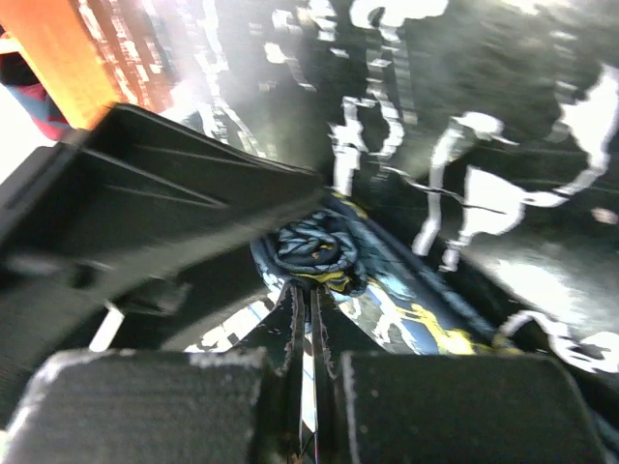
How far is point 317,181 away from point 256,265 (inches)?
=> 2.0
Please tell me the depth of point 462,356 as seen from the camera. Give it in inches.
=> 1.4
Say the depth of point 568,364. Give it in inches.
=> 3.9
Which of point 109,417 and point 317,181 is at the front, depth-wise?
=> point 109,417
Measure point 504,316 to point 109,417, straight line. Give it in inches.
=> 4.1
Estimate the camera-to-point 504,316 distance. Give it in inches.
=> 4.2
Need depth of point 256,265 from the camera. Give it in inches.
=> 6.5
